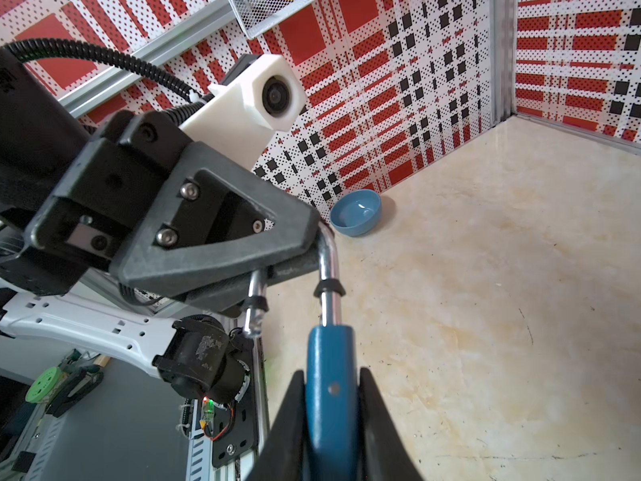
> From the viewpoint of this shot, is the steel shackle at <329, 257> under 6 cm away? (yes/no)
No
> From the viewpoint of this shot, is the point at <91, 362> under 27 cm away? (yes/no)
No
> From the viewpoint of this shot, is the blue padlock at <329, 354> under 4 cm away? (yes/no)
No
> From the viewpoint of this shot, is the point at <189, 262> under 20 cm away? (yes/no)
Yes
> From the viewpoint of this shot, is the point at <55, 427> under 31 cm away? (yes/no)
No
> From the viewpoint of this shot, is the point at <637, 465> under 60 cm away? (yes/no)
Yes
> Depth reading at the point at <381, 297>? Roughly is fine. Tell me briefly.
Measured from the camera, the point at <381, 297> is 46 cm away.
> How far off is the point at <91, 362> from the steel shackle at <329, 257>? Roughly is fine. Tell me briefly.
The steel shackle at <329, 257> and the point at <91, 362> are 82 cm apart.
